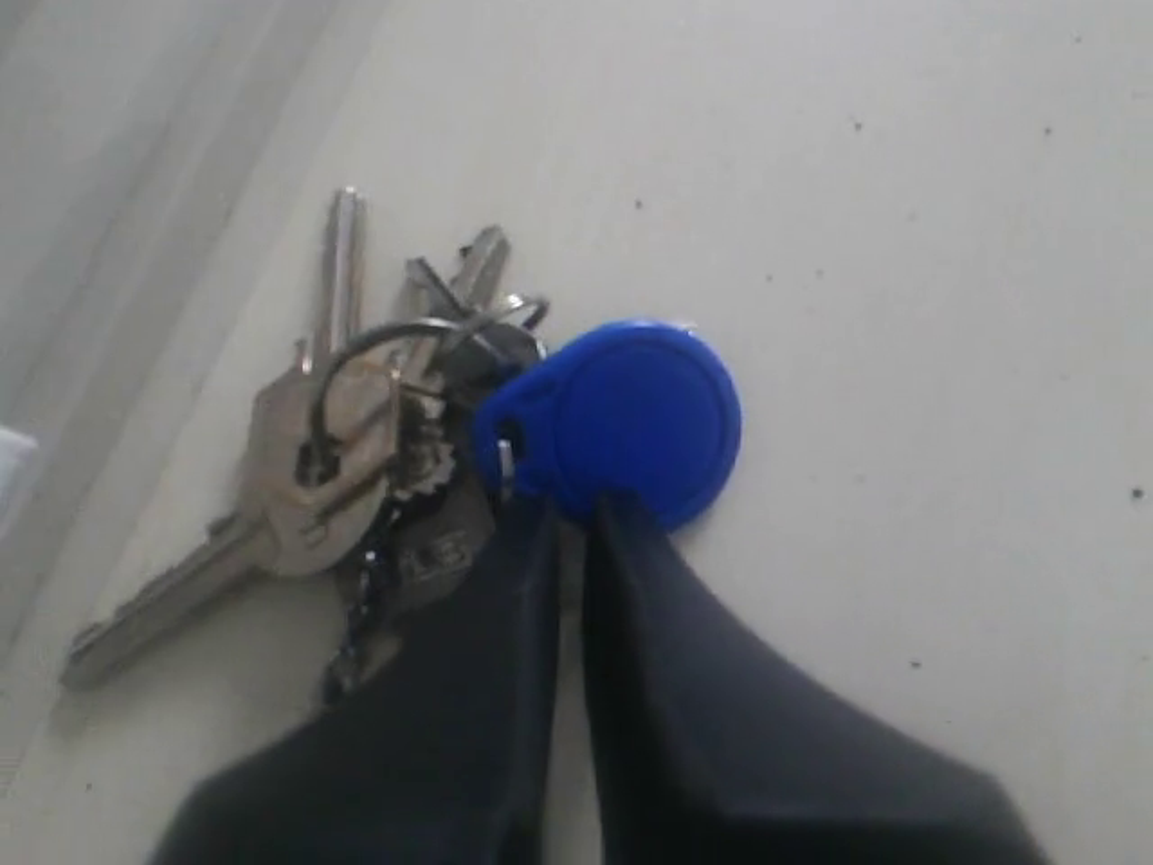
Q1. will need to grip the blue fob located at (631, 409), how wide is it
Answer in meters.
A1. 0.024 meters

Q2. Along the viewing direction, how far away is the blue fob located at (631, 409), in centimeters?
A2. 12.4 centimeters

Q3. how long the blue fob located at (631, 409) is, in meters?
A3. 0.037 meters

